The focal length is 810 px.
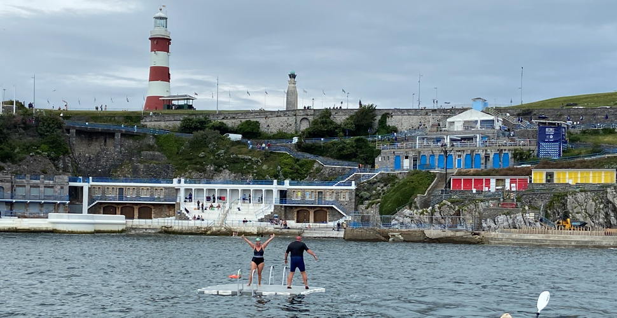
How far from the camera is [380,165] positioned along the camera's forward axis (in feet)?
253

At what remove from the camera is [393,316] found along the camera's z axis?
77.0ft

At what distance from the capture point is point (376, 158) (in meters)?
78.0

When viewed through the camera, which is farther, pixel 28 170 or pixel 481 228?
pixel 28 170

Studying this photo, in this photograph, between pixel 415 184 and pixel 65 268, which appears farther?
pixel 415 184

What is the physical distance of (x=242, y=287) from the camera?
2602 cm

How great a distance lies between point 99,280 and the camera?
30922 mm

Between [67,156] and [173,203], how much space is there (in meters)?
13.3

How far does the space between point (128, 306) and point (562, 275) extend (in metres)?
19.1

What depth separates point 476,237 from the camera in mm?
55406

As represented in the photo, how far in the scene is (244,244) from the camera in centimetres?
5231

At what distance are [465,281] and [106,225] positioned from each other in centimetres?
3810

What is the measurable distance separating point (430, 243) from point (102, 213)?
32479 millimetres

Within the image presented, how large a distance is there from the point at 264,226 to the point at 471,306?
3850 cm

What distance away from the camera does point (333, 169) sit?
76.6m

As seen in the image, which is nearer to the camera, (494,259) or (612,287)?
(612,287)

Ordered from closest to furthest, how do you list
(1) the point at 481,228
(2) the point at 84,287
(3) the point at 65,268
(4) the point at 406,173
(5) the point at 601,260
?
(2) the point at 84,287 → (3) the point at 65,268 → (5) the point at 601,260 → (1) the point at 481,228 → (4) the point at 406,173

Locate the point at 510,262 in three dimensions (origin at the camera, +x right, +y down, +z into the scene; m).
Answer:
(10.17, 5.21, 40.56)

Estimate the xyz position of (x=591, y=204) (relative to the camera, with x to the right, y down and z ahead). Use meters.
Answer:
(20.15, 3.24, 57.38)

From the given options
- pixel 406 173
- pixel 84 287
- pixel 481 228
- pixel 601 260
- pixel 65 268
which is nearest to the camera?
pixel 84 287

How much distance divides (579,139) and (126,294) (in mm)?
57771

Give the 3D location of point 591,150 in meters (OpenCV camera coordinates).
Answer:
(24.73, -0.75, 70.25)

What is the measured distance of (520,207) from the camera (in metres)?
57.8
